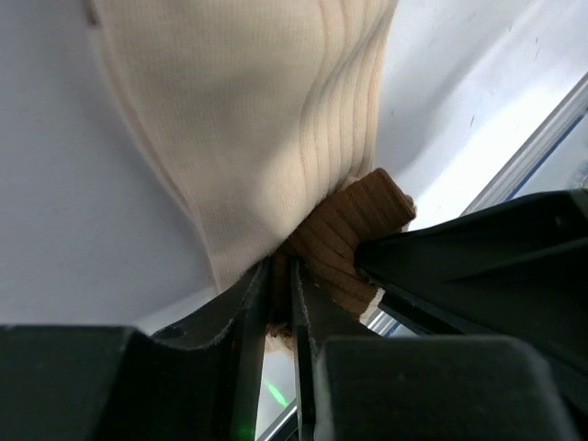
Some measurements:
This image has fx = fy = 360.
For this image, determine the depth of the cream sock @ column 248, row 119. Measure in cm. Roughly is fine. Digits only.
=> 10
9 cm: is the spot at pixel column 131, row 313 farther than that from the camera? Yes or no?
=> Yes
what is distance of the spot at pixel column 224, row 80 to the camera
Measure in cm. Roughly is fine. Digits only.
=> 8
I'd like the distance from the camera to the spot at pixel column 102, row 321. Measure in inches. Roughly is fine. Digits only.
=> 4
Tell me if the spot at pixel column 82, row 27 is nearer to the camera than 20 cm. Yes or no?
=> Yes
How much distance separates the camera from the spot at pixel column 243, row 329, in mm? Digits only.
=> 83
